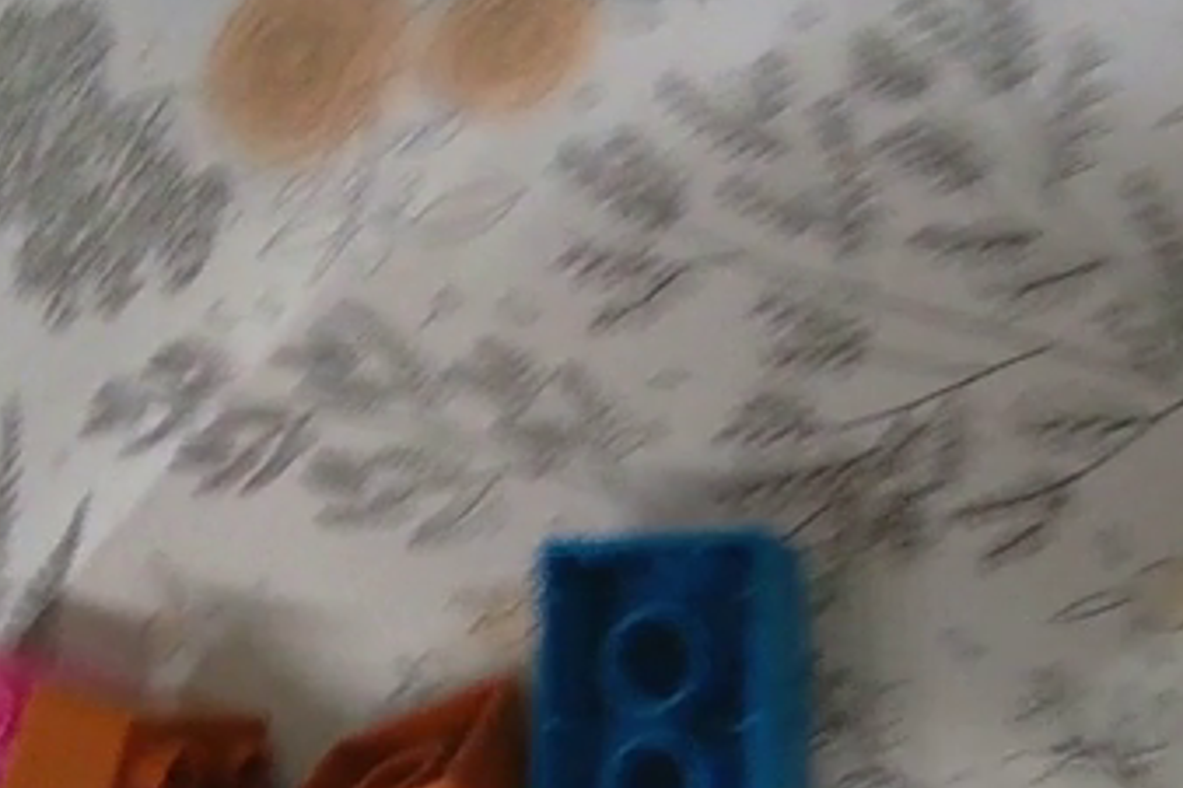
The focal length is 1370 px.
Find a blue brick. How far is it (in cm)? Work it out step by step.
Pixel: (670, 723)
Edges: (533, 724), (810, 724)
Apparent span = 810 - 533 = 277 px
Physical span ≈ 3.6 cm
Depth = focal length * physical span / apparent span = 1370 * 3.6 / 277 = 17.8 cm
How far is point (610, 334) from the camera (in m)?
0.212
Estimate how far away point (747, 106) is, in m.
0.213
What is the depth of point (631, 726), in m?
0.176
